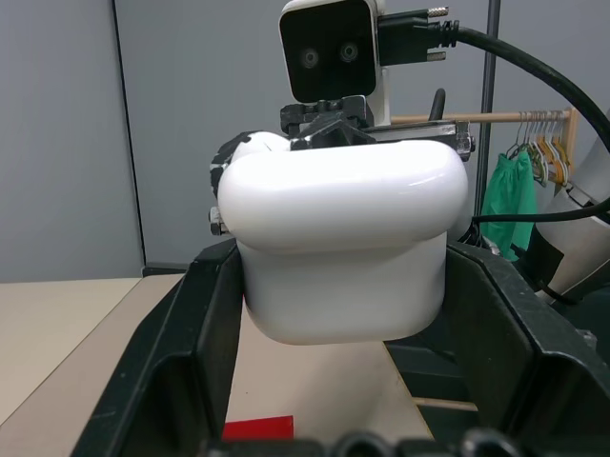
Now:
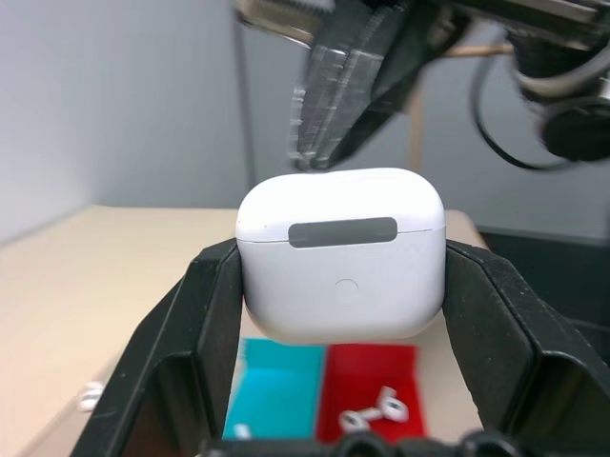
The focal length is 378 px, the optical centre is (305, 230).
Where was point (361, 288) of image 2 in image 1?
moved
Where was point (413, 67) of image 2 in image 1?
moved
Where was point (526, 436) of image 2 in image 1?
on the gripper
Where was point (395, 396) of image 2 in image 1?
out of view
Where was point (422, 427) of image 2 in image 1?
out of view
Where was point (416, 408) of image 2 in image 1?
out of view
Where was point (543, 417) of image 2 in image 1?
on the gripper
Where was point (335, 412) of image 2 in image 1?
out of view
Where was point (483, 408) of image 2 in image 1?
on the gripper
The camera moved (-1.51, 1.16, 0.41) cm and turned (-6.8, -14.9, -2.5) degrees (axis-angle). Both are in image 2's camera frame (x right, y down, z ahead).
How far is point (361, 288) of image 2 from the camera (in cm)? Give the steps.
Same point in image 1: it moved, so can't triangulate
Depth ≈ 8.9 cm
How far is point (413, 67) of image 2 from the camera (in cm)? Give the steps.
Same point in image 1: it moved, so can't triangulate
Depth ≈ 9.8 cm
